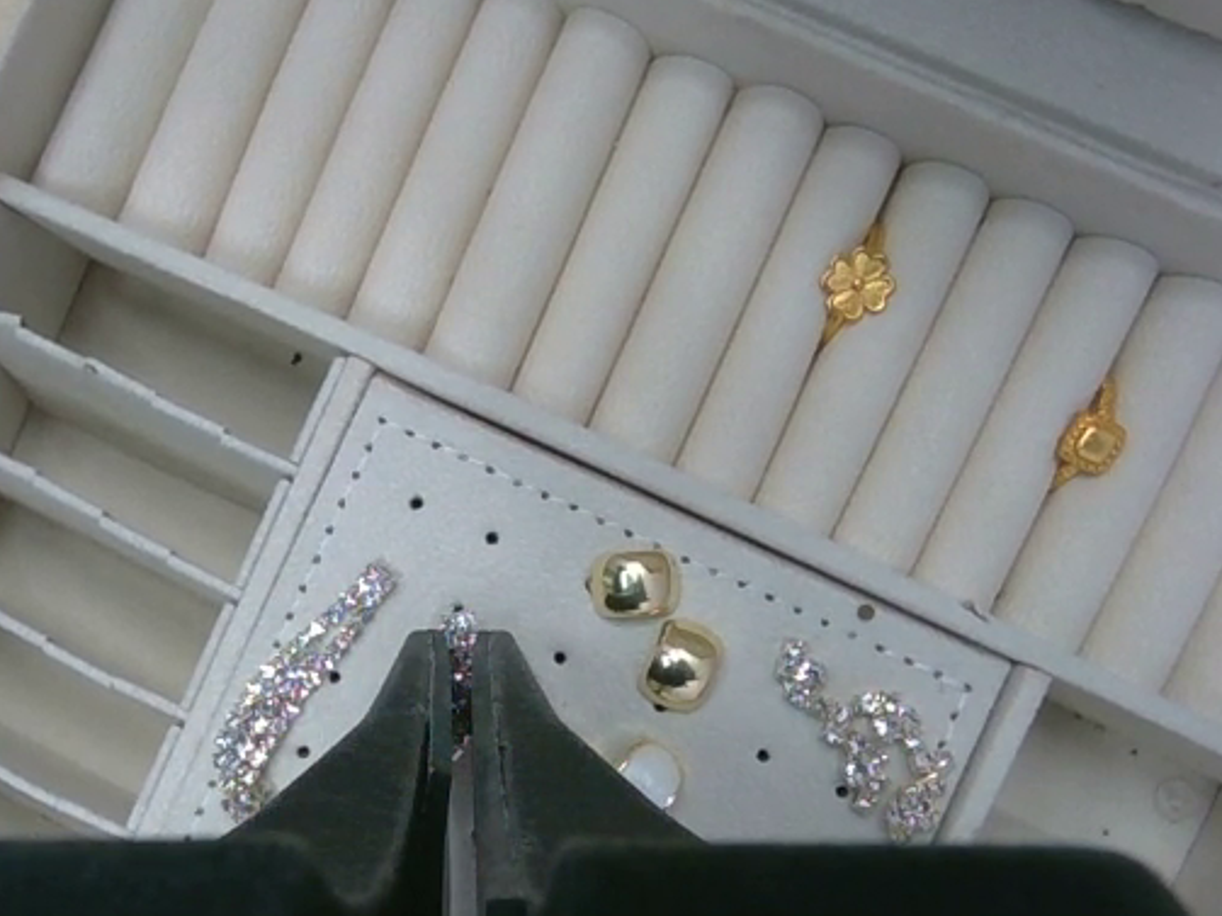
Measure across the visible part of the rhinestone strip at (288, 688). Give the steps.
True span ≈ 3.6 cm
Opposite edges: (223, 796), (352, 584)
Span in the image = √((352 − 223)² + (796 − 584)²) = 248 px
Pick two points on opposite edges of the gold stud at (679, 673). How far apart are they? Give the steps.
True span ≈ 1.3 cm
Opposite edges: (665, 705), (701, 626)
Span in the image = √((701 − 665)² + (705 − 626)²) = 87 px
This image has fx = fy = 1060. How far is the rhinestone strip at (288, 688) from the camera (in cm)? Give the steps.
Distance from the camera = focal length × true span ÷ span in the image = 1060 × 3.6 ÷ 248 = 15.4 cm
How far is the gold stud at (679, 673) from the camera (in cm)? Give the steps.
Distance from the camera = focal length × true span ÷ span in the image = 1060 × 1.3 ÷ 87 = 15.8 cm
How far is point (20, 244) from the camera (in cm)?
16.5
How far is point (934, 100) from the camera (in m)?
0.147
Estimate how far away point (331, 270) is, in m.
0.163
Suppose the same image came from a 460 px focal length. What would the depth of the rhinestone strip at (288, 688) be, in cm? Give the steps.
Distance from the camera = focal length × true span ÷ span in the image = 460 × 3.6 ÷ 248 = 6.7 cm
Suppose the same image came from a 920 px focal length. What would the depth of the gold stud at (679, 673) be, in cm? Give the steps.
Distance from the camera = focal length × true span ÷ span in the image = 920 × 1.3 ÷ 87 = 13.7 cm
